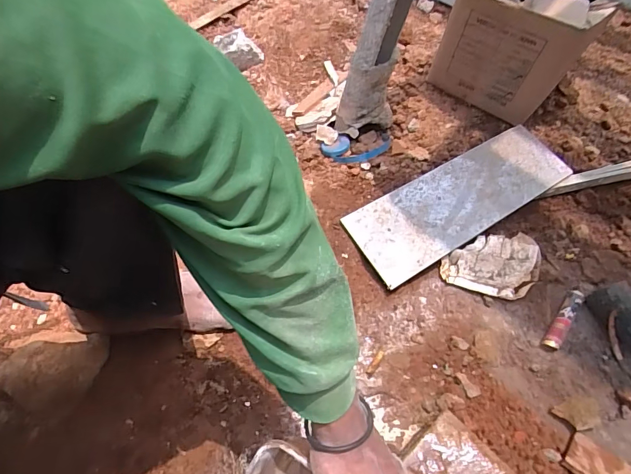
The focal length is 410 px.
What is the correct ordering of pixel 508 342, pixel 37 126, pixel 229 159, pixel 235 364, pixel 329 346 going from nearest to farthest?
pixel 37 126 < pixel 229 159 < pixel 329 346 < pixel 235 364 < pixel 508 342

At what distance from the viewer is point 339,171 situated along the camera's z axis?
751 mm

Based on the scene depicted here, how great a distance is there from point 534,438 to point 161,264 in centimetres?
52.9

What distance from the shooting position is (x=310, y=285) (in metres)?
0.232

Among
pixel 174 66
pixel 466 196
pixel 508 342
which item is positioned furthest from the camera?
pixel 466 196

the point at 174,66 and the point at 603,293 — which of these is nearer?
the point at 174,66

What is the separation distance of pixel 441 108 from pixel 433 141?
93 mm

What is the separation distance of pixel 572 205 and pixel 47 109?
2.786ft

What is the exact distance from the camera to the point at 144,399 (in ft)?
1.780

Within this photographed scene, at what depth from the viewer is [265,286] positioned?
0.228 metres

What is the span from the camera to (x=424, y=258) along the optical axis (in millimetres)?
674

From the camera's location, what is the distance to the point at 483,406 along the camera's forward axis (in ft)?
1.862

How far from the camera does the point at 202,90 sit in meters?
0.171

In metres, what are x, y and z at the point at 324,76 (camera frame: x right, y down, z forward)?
(0.019, -0.354, 0.908)

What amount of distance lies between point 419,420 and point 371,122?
513 mm

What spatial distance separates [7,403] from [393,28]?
766mm

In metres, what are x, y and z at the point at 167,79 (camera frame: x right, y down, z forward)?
(-0.057, -0.061, 0.158)

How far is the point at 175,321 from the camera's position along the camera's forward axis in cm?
55.5

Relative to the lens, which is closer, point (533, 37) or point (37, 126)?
point (37, 126)

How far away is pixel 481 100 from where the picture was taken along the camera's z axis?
2.763 ft

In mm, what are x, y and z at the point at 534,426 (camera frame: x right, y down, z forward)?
(300, 260, 563)

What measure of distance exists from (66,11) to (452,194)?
2.235 ft

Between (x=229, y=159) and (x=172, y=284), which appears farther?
(x=172, y=284)
